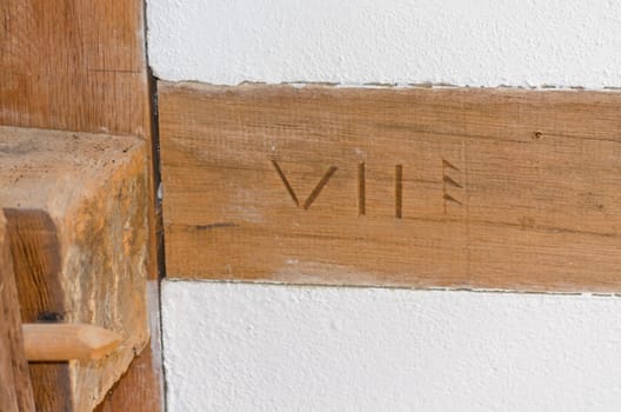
front-most of the wooden peg at (67, 341), the spot at pixel (214, 307): The wooden peg at (67, 341).
the spot at pixel (238, 26) depth from viewpoint: 101 cm.
distance camera to the spot at pixel (140, 332): 104 cm.
the spot at pixel (406, 120) depth: 102 cm.
spatial distance the wooden peg at (67, 341) to the spot at pixel (406, 120): 33 cm.
straight-line distance the spot at pixel (140, 332) to the spot at pixel (214, 307): 7 cm.
